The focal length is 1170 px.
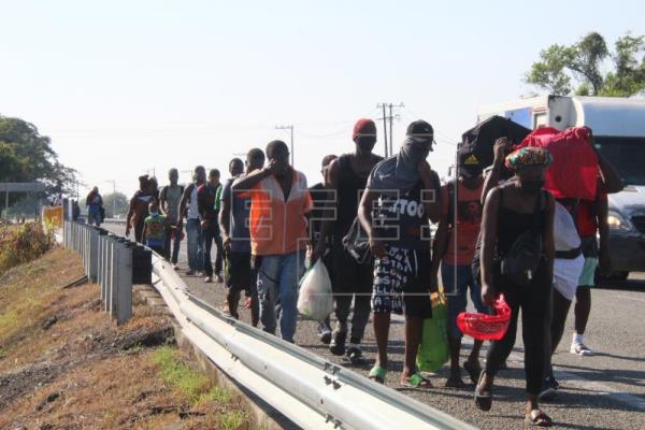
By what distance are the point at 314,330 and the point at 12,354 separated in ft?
20.9

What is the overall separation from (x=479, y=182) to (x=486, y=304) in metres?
1.90

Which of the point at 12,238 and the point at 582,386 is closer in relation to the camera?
the point at 582,386

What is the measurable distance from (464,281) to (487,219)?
1.87 metres

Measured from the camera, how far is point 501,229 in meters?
7.43

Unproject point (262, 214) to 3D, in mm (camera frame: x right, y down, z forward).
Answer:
(-486, -4, 9531)

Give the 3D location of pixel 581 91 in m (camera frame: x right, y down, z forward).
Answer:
(13.92, -6.63, 63.00)

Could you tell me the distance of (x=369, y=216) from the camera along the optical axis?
338 inches

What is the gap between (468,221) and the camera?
9164 millimetres

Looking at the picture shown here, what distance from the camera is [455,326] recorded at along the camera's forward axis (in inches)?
356

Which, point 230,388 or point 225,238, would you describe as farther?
point 225,238

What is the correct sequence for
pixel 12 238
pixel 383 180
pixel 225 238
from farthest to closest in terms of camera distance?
pixel 12 238 → pixel 225 238 → pixel 383 180

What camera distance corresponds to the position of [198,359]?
30.7 feet

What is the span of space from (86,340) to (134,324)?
90cm

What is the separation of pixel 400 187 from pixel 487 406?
1.81m

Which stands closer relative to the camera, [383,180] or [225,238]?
[383,180]

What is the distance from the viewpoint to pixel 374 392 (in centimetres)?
512

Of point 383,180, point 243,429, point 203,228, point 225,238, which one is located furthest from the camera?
point 203,228

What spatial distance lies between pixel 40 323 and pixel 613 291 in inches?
359

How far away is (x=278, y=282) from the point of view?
9641 mm

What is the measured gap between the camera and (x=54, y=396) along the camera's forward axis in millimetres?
10586

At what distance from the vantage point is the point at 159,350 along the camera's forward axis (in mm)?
10406

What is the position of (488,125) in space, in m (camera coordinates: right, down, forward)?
(1.40, -0.76, 9.88)
